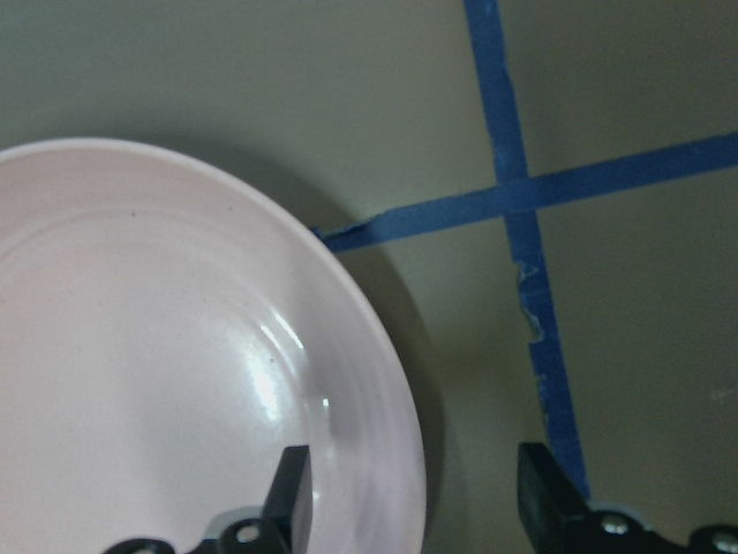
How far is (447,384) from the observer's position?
0.605 ft

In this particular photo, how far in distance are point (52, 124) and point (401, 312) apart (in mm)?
137

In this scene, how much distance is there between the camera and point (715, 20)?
15.9cm

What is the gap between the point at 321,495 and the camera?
0.190m

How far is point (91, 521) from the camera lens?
20.7 cm

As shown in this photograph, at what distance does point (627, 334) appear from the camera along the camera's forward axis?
0.175m

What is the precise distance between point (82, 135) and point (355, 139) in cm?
9.5

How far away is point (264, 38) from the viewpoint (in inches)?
6.86

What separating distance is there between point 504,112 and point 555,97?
1.6cm

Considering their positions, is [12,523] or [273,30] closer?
[273,30]

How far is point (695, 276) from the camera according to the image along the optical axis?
6.70 inches

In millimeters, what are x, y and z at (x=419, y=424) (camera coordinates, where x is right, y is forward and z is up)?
(14, 187, -51)

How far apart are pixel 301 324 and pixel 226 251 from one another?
1.40 inches

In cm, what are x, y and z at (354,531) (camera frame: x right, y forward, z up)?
(-0.8, 18.7, -8.9)

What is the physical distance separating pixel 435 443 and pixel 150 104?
0.151m

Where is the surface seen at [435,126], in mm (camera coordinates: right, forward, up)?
(18, 172, 48)

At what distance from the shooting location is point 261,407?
0.628 ft

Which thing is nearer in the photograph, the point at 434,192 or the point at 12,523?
the point at 434,192

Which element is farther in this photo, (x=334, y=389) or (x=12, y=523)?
(x=12, y=523)

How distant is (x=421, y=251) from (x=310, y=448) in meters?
0.079

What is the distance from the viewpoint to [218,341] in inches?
7.46
